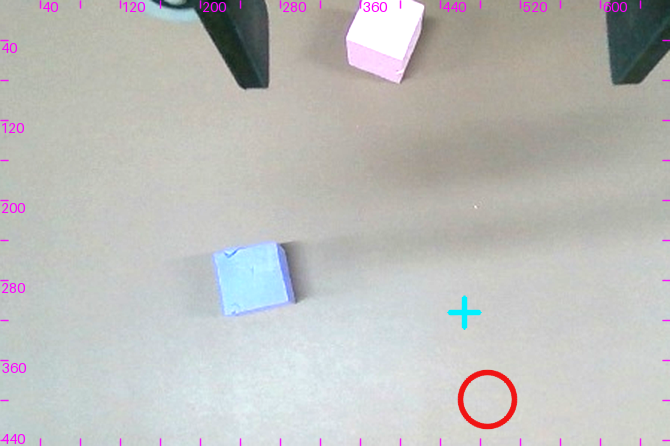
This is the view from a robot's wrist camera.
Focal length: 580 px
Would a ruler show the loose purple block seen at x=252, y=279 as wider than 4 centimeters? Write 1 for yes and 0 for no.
1
